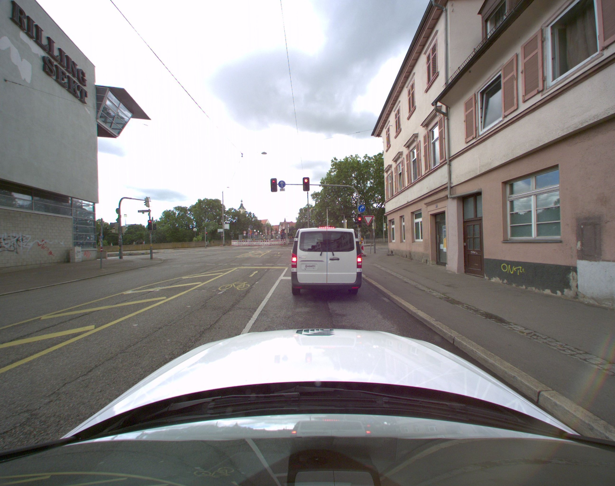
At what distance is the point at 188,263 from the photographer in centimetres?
1527

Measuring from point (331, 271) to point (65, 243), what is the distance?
2109 cm

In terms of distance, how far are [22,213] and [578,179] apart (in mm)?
24459

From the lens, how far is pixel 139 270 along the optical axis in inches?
521

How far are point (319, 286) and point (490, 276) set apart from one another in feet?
19.9

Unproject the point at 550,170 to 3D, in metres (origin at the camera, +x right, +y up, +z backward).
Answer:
(6.02, 1.76, -5.79)

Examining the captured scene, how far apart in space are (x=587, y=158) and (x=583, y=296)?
9.58 ft

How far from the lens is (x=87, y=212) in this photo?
18.7 meters

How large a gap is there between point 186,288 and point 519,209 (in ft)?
34.2

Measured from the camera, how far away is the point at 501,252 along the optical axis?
7.15 meters

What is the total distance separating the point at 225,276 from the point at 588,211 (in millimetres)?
10763

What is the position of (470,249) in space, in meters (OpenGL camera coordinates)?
(6.09, -0.29, -8.80)

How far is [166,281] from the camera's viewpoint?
29.1ft

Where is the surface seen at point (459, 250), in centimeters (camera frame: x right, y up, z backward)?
(593, -34, -926)

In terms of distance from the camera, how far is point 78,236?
17.8 metres

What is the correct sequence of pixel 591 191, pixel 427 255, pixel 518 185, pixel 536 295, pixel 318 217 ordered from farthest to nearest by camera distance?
pixel 318 217, pixel 427 255, pixel 518 185, pixel 536 295, pixel 591 191

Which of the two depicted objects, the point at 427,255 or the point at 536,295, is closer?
the point at 536,295

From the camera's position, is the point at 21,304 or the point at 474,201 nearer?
the point at 21,304

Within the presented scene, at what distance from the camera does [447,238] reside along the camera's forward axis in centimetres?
998

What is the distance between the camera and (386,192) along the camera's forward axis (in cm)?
1917

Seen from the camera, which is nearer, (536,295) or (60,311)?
(60,311)

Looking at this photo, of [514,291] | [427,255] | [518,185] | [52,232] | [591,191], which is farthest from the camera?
[52,232]

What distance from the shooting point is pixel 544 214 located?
19.7 feet
